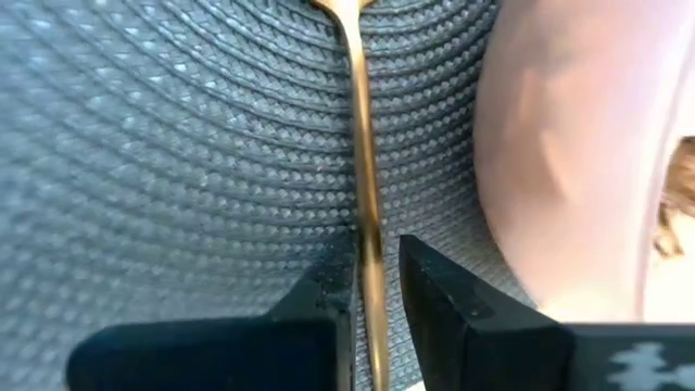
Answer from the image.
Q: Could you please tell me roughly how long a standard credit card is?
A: A standard credit card is about 8.6 centimetres long.
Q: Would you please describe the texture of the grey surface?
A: It has a woven texture with curved, concentric ridges.
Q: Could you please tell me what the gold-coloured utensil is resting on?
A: The gold-coloured utensil is on a grey woven placemat.
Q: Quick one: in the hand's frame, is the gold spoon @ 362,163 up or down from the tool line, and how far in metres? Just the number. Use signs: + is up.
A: 0.028
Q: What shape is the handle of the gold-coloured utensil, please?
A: Long, thin and nearly straight
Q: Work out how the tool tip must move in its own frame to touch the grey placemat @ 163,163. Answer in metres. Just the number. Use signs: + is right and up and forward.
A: [-0.052, 0.034, -0.018]
